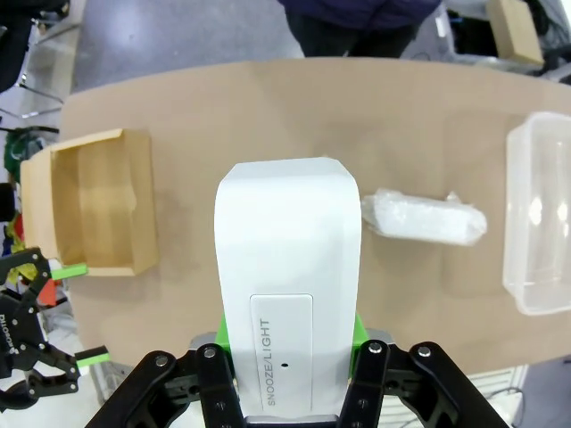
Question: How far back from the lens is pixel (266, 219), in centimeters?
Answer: Estimated at 9.2 centimeters.

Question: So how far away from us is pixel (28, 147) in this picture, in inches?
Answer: Depth: 54.4 inches.

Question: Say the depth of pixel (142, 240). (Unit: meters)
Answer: Roughly 0.514 meters from the viewpoint.

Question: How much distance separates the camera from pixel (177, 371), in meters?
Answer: 0.098 meters, roughly.

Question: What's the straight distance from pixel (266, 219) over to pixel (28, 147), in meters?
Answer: Estimated: 1.967 meters.

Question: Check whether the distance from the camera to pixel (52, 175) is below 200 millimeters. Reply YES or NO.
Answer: NO

